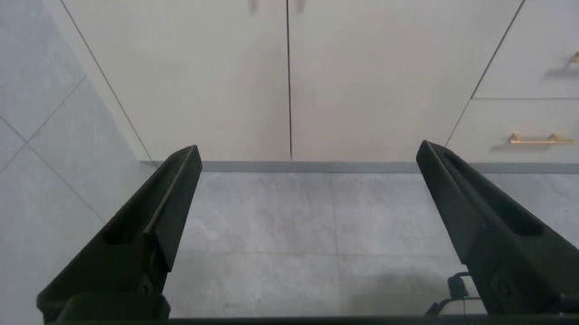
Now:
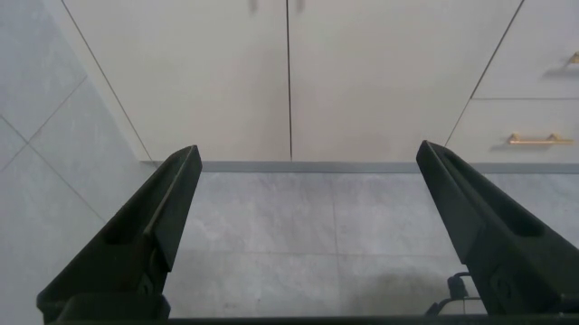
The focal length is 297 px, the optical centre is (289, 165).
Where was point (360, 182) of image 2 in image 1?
[360, 182]
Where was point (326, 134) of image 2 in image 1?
[326, 134]
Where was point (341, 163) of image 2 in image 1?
[341, 163]
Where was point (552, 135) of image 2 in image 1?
[552, 135]
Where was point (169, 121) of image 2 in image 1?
[169, 121]
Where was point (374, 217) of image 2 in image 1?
[374, 216]
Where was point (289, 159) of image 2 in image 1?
[289, 159]
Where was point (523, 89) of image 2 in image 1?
[523, 89]
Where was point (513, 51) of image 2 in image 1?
[514, 51]
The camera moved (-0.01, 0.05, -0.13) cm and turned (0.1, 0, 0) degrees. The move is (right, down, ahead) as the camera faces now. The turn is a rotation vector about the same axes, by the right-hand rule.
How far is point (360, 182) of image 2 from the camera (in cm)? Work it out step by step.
In image 1: (360, 182)
Lens distortion: small
Without the rotation = (360, 182) rotated by (-0.1, 0, 0) degrees = (360, 183)
Shift in y = 183 - 182 = 1 px, too small to triangulate
Depth by eye ≈ 100.8 cm
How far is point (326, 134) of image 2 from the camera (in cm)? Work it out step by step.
In image 1: (326, 134)
Lens distortion: small
Without the rotation = (326, 134) rotated by (-0.1, 0, 0) degrees = (326, 135)
Shift in y = 135 - 134 = 1 px, too small to triangulate
Depth by eye ≈ 81.6 cm
